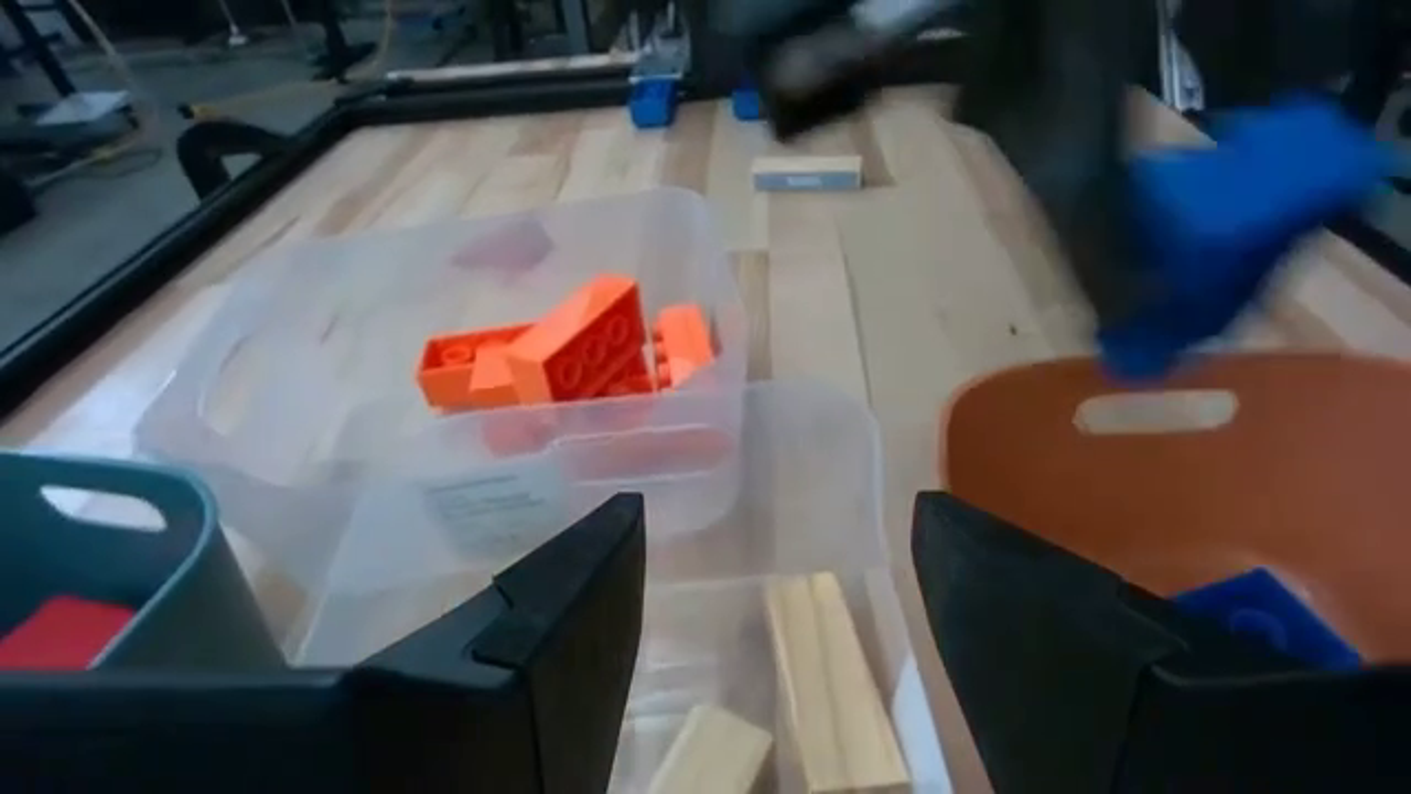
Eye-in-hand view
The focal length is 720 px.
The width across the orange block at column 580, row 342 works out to 1.4 in.
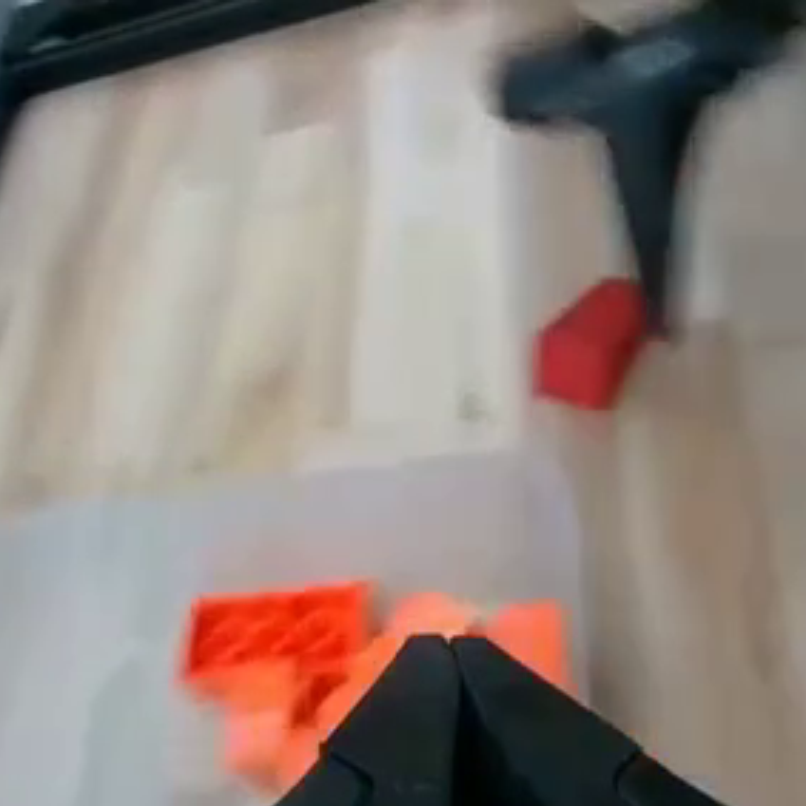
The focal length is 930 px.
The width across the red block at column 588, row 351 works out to 1.4 in.
